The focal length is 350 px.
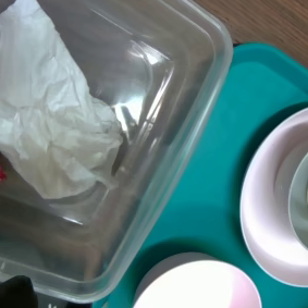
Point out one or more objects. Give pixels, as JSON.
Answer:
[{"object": "clear tub", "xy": [174, 95]}]

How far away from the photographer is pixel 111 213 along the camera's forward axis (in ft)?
1.013

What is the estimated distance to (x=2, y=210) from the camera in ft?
0.959

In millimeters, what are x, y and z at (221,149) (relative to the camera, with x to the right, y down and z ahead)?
(63, -4, 323)

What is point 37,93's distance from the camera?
26.0 centimetres

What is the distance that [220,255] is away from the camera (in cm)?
33.8

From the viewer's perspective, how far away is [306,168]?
329mm

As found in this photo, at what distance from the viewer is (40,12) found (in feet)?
0.850

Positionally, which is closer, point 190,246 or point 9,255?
point 9,255

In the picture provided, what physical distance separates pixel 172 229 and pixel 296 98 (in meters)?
0.174

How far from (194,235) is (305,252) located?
4.86 inches

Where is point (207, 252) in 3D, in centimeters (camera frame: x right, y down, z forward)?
(5.2, 9.6, 33.5)

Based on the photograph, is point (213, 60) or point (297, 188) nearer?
point (213, 60)

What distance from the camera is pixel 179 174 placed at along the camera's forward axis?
8.39 inches

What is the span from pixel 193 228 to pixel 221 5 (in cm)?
20.2

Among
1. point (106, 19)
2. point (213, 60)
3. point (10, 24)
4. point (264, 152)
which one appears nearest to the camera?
point (213, 60)

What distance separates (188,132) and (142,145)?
9.9cm

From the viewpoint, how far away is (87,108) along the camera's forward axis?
276 mm
